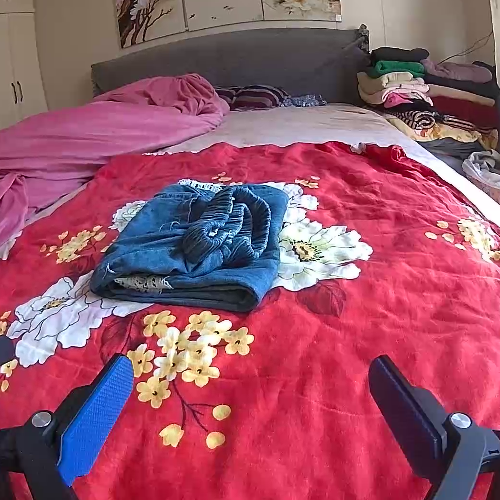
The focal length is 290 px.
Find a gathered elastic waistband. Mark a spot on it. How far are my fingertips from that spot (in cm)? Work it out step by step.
Where the fingertips would meet: at (253, 356), depth ≈ 12.9 cm
Gathered elastic waistband: at (234, 229), depth ≈ 30.1 cm
Forward = object depth - fingertip depth = 30.1 - 12.9 = 17.2 cm
Right of the fingertips ≈ -1.8 cm
Down from the fingertips ≈ -8.5 cm
Distance = sqrt(forward^2 + right^2 + down^2) = sqrt(17.2^2 + (-1.8)^2 + (-8.5)^2) = 19.3 cm
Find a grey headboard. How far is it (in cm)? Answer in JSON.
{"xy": [244, 60], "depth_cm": 167.4}
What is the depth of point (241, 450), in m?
0.164
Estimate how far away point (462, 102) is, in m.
1.167
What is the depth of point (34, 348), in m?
0.235
